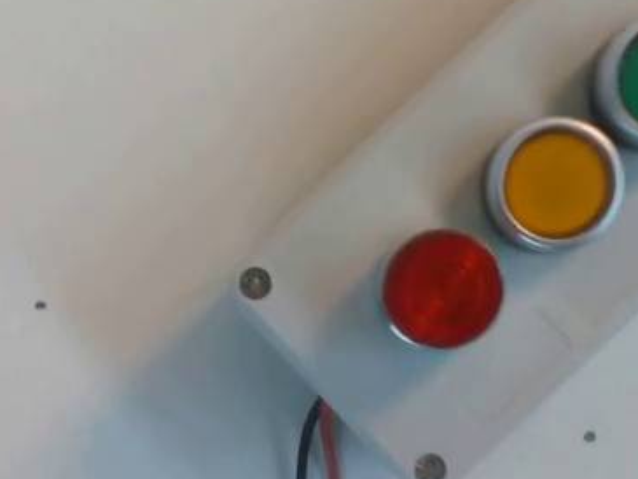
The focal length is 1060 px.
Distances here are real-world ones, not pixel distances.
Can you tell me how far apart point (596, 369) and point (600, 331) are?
0.072 metres

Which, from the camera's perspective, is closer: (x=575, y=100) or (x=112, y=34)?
(x=575, y=100)

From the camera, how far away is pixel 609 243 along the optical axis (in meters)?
0.237

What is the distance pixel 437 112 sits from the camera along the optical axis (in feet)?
0.779

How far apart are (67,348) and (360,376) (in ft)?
0.357

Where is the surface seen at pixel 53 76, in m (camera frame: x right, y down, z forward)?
(-0.078, -0.048, 0.312)

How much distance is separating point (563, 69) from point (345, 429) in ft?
0.416

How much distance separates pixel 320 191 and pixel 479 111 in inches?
1.59

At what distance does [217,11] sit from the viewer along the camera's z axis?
31.1cm

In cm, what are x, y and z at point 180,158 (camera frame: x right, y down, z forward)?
(-4.1, -2.4, 31.1)

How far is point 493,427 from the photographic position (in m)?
0.240

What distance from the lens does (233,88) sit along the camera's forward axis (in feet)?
1.020

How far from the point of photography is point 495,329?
0.239 m

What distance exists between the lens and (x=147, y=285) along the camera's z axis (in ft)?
1.019

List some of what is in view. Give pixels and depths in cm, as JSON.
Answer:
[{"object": "box", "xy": [313, 306], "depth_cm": 24.0}]

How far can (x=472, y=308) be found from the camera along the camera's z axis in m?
0.222

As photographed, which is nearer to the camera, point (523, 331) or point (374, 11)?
point (523, 331)

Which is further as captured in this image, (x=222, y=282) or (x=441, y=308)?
(x=222, y=282)
